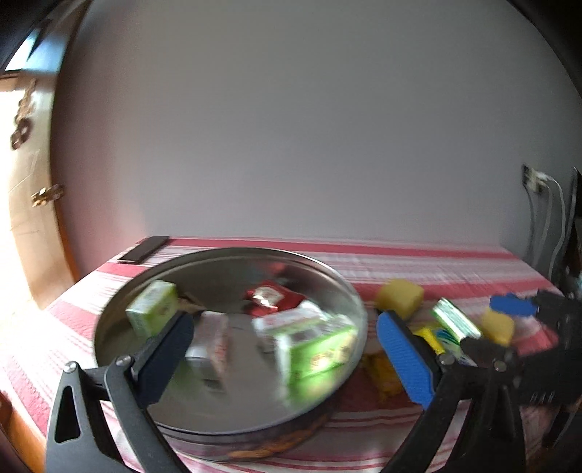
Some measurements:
How far off is the surface at 290,411 from whoever took this picture?
Answer:
5.7 inches.
From the camera's point of view, which is nearer: the surface at 378,303 or the surface at 376,388?
Answer:
The surface at 376,388.
Which is nearer in depth, the surface at 99,222 or the surface at 402,102?
Answer:
The surface at 402,102.
How much distance separates the camera from the surface at 331,215?
Answer:
19.7 inches.
From the camera, how far is the surface at 234,62?
Answer:
14.7 inches.
I'd like to know the distance between the surface at 331,215 and the surface at 234,62.
Answer:
17.4 inches.
